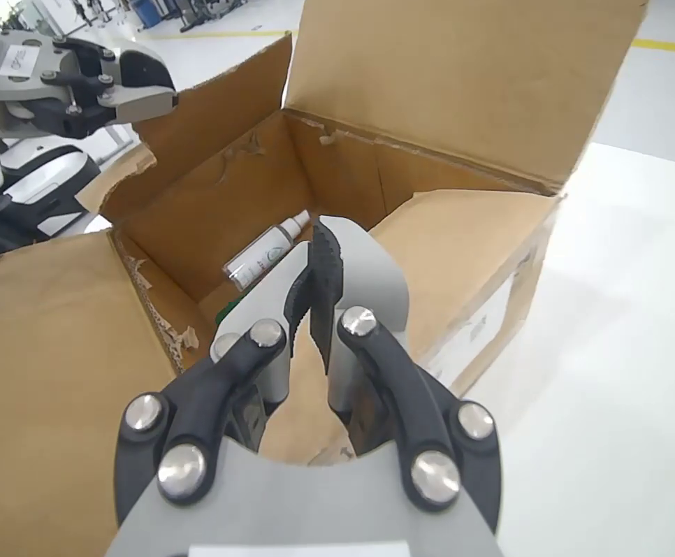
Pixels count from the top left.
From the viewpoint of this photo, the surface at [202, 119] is 11.6 in away.
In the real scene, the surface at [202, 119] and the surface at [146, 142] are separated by 2.2 in, point to point.
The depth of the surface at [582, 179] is 15.2 in.
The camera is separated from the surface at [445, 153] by 9.5 in.
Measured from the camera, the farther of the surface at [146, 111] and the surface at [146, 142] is the surface at [146, 142].
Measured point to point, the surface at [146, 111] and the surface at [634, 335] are 17.1 in apart.
